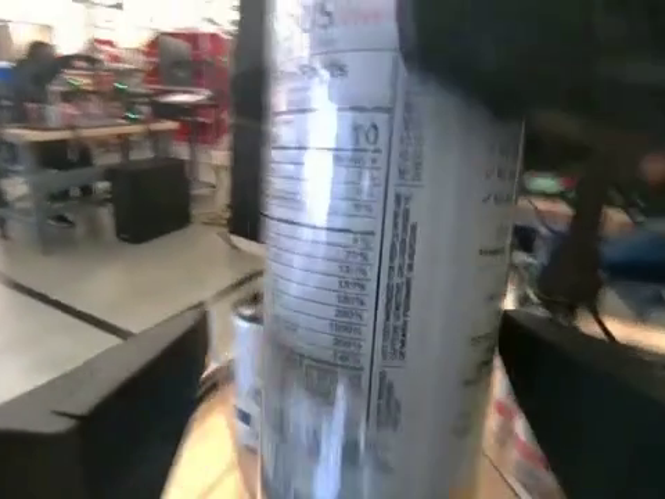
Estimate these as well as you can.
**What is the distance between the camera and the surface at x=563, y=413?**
around 0.08 m

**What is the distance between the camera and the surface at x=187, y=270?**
around 2.97 m

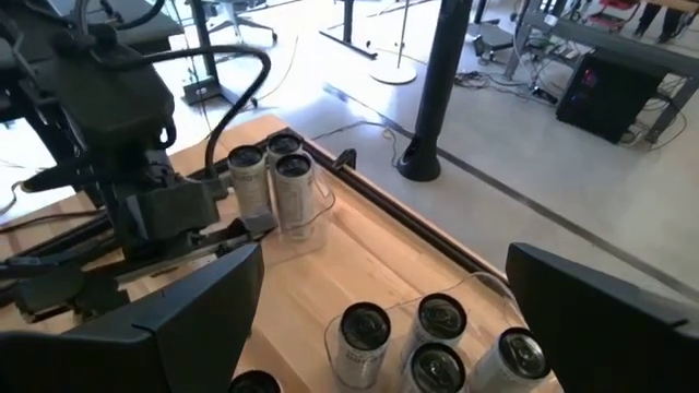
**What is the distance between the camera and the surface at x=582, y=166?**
around 2.25 m

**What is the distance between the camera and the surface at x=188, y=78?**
around 2.63 m

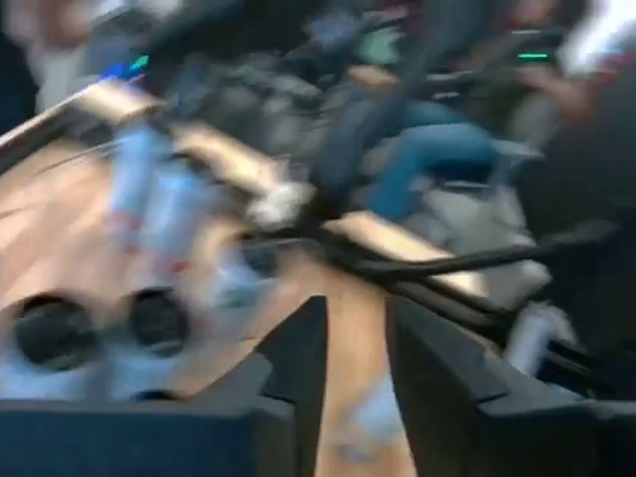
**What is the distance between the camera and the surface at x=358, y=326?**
around 0.59 m

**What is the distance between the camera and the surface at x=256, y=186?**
around 0.68 m

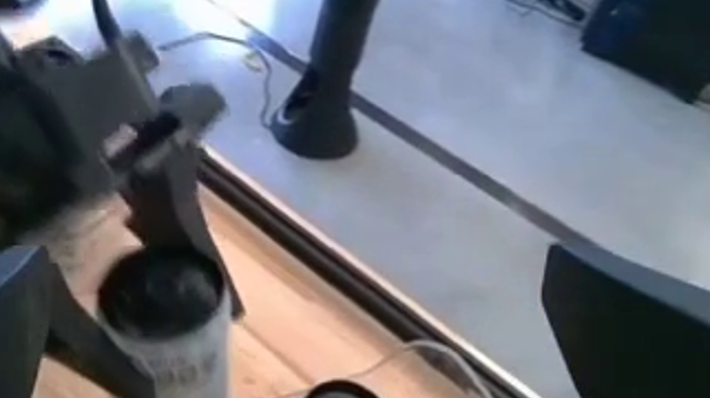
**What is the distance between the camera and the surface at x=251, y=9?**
around 2.58 m

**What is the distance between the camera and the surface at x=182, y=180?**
around 0.31 m

